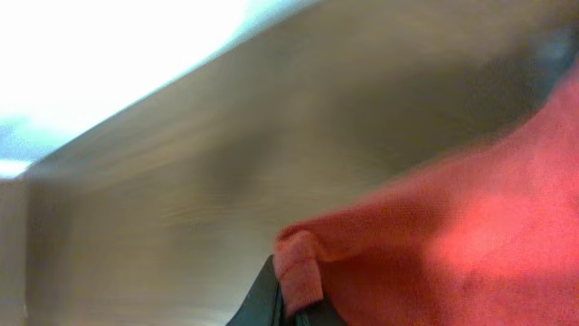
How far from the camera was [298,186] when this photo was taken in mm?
351

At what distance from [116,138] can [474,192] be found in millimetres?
640

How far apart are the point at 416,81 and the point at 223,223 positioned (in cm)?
30.3

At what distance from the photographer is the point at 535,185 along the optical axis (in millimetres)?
211

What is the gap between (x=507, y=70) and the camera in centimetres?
24.6

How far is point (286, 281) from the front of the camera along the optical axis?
7.3 centimetres

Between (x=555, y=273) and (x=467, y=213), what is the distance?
6.4 centimetres

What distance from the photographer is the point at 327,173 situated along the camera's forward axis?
0.332 metres

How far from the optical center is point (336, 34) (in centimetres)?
34.1

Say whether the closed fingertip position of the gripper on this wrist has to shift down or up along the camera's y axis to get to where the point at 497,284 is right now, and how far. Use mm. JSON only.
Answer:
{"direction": "down", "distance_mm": 58}

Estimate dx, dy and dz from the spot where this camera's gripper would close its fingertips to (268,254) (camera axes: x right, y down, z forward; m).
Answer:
(-0.023, 0.080, 0.273)

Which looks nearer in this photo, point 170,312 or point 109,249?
point 170,312

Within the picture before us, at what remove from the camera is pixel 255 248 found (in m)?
0.380

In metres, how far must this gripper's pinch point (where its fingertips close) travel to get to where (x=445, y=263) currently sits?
0.201

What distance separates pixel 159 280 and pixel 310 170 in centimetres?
33.7

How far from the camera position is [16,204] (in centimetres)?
88.4

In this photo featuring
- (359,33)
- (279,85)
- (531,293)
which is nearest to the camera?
(531,293)

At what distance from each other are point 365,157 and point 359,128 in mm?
32

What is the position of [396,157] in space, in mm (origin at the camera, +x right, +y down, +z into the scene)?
(109, -5, 290)

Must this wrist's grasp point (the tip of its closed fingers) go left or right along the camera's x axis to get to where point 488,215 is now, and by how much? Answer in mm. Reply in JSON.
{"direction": "right", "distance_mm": 158}

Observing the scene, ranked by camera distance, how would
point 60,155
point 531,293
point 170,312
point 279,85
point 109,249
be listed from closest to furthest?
point 531,293
point 279,85
point 170,312
point 109,249
point 60,155

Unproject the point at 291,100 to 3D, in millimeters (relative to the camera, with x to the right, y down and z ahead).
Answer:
(6, -76, 368)

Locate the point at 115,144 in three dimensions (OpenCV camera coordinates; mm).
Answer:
(-361, -37, 614)

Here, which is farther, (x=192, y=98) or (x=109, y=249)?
(x=109, y=249)

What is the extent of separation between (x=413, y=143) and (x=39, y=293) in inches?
39.41

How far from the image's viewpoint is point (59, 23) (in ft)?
1.185

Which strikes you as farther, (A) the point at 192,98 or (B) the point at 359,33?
(A) the point at 192,98
